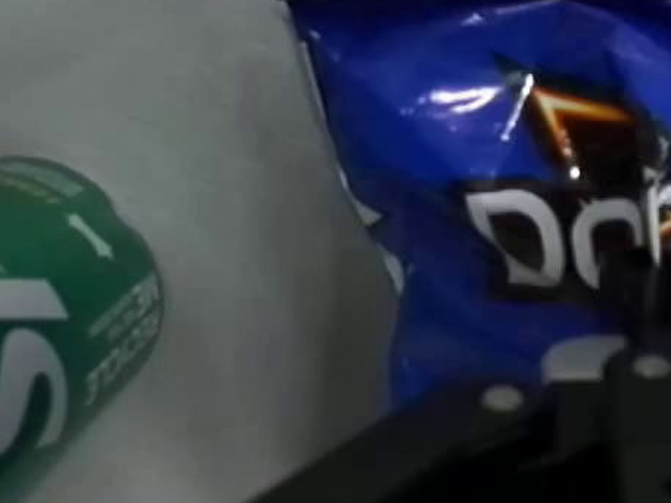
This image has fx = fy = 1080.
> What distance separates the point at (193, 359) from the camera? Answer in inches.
9.6in
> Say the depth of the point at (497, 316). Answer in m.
0.171m
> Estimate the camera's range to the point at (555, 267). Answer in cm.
16.4cm
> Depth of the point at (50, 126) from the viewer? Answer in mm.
237mm
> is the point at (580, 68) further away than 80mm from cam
yep
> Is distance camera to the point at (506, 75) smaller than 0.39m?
yep
